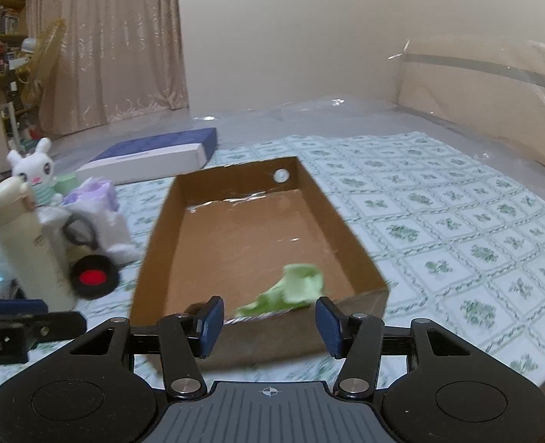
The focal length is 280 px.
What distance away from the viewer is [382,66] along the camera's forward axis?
141.8cm

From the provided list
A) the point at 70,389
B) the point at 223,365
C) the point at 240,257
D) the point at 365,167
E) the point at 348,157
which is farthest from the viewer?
the point at 348,157

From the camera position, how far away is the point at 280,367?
22.5cm

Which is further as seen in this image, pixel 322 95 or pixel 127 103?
pixel 127 103

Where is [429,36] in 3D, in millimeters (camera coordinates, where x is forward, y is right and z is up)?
(1160, 857, 1026)

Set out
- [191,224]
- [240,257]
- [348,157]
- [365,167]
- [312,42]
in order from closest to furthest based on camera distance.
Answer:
[240,257], [191,224], [365,167], [348,157], [312,42]

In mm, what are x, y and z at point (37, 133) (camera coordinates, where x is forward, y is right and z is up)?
(1673, -1901, 742)

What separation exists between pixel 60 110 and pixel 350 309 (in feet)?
8.335

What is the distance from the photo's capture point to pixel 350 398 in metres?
0.053

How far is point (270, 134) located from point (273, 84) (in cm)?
63.6

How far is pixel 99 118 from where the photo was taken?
1.871 metres

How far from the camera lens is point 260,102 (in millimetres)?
1415

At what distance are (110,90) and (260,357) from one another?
7.508 ft

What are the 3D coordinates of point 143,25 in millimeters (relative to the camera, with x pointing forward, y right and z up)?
(1627, -952, 1480)

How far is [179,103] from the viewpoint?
1.930m

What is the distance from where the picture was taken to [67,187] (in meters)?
0.634

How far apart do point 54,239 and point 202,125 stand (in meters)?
0.972

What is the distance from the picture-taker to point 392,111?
1.308m

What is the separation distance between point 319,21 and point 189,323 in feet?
5.326

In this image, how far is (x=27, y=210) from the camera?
234 millimetres

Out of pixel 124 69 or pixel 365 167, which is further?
pixel 124 69

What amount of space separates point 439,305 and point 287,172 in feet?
1.110

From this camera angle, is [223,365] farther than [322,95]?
No
